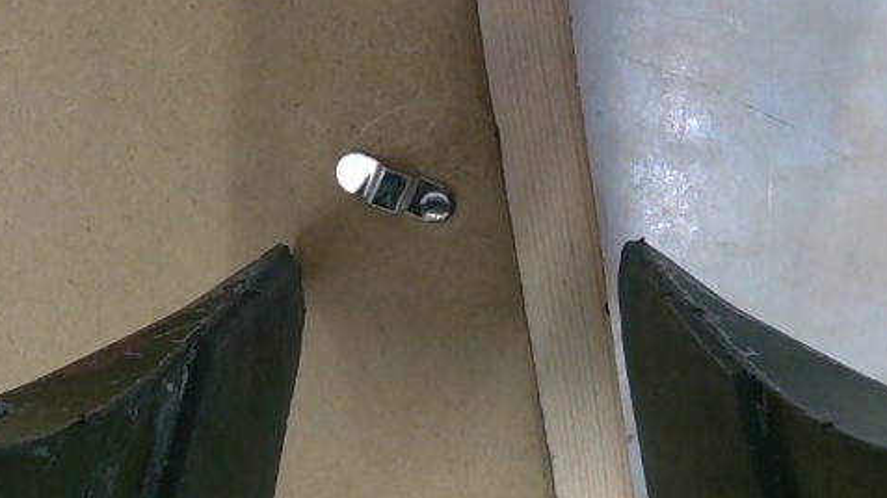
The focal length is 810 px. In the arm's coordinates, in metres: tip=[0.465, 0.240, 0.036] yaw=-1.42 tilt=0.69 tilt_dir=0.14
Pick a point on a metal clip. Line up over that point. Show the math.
Metal clip: at (402, 194)
Going straight down, the gripper lands at: (461, 245)
Gap right in the image ≈ -0.010 m
Gap up in the image ≈ 0.012 m
Image right, in the arm's axes = (cos(yaw), sin(yaw)) = (cos(-1.42), sin(-1.42)) = (0.150, -0.989)
Image up, in the arm's axes = (-sin(yaw), cos(yaw)) = (0.989, 0.150)
Move = gap right · image right + gap up · image up = -0.010 · (0.150, -0.989) + 0.012 · (0.989, 0.150) = (0.010, 0.012) m
New position = tip + move = (0.465, 0.240) + (0.010, 0.012) = (0.475, 0.252) m
Length of the move = √(0.010² + 0.012²) = 0.016 m
Already lined up (within 0.02 m)? 0.016 < 0.02, so yes
